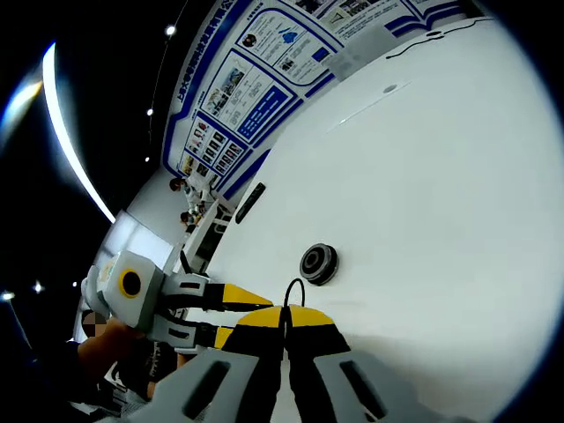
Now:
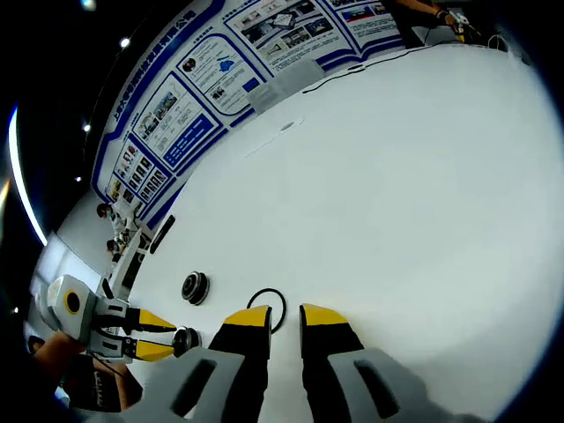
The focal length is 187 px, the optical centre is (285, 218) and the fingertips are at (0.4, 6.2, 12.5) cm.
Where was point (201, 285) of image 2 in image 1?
[331, 261]
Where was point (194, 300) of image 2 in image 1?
[319, 280]
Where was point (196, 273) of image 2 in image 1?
[323, 246]
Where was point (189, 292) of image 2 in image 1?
[315, 270]
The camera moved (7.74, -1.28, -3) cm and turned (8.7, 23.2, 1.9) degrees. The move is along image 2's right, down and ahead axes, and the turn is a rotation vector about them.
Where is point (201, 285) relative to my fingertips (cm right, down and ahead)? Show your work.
Match in image 1: (331, 261)
Lens distortion: too large to triangulate
Depth by eye ≈ 20.0 cm
Right of the camera ≈ -10.2 cm
Down from the camera ≈ 8.1 cm
From the fingertips = (right, down, depth) − fingertips = (-10.2, 8.1, 20.0) − (0.4, 6.2, 12.5) = (-10.6, 1.9, 7.5) cm
Would the fingertips close on that exact spot? no
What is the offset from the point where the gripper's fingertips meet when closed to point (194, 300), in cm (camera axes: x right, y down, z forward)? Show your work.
Match in image 1: (319, 280)
Lens distortion: too large to triangulate
Depth by eye ≈ 19.6 cm
Right of the camera ≈ -11.3 cm
Down from the camera ≈ 10.2 cm
From the fingertips = (right, down, depth) − fingertips = (-11.3, 10.2, 19.6) − (0.4, 6.2, 12.5) = (-11.7, 4.0, 7.1) cm
Would the fingertips close on that exact spot? no
